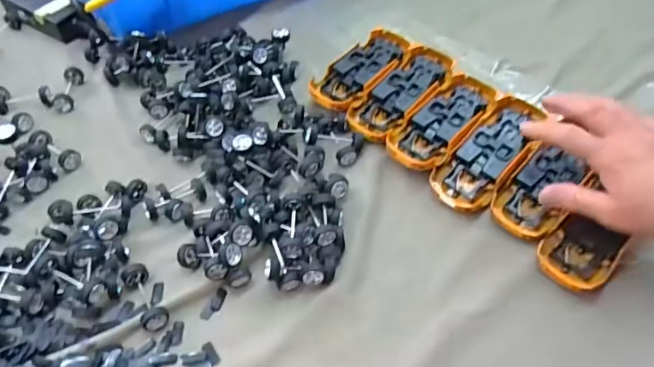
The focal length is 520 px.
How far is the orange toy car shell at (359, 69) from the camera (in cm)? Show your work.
Endpoints: (317, 104), (398, 34)
Physical size ~ 11.6 cm
Size in the image = sqrt((398 - 317)**2 + (104 - 34)**2) = 107 px
Depth = focal length * physical size / size in the image = 520 * 11.6 / 107 = 56.4 cm
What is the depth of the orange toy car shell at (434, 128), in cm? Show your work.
Endpoints: (399, 163), (481, 82)
Physical size ~ 11.4 cm
Size in the image = sqrt((481 - 399)**2 + (163 - 82)**2) = 115 px
Depth = focal length * physical size / size in the image = 520 * 11.4 / 115 = 51.5 cm
